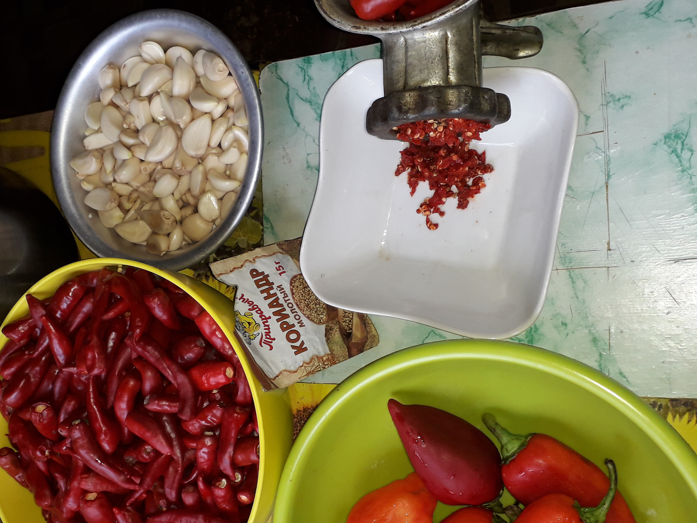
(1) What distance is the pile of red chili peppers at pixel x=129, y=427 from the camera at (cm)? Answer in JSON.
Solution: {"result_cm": 38.0}
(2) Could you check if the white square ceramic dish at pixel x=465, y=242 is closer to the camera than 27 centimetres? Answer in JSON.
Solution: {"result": false}
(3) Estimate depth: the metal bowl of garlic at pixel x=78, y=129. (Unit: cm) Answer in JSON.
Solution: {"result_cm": 41.8}
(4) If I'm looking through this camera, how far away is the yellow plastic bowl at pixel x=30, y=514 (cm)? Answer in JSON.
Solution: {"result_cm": 40.5}
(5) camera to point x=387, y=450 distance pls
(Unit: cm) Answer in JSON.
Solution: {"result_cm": 37.2}
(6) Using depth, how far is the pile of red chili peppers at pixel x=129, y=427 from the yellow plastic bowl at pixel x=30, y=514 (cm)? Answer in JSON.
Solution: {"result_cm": 9.3}
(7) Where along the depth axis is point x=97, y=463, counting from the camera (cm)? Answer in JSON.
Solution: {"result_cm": 37.8}
